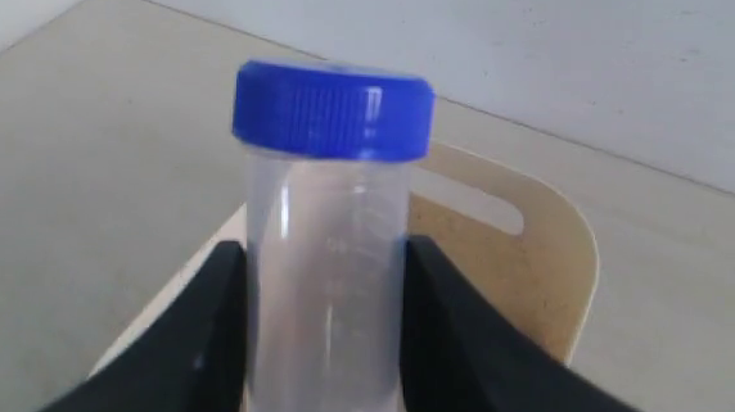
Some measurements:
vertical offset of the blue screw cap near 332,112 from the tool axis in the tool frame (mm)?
Measured in the wrist cam image, the blue screw cap near 332,112's vertical distance from the end effector's aim line is 39 millimeters up.

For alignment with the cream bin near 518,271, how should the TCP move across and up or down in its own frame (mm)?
Aligning the claw with the cream bin near 518,271 in the end effector's frame takes 123 millimeters right and 152 millimeters down.

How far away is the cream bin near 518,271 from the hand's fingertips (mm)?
Right now, the cream bin near 518,271 is 301 millimeters from the gripper tips.

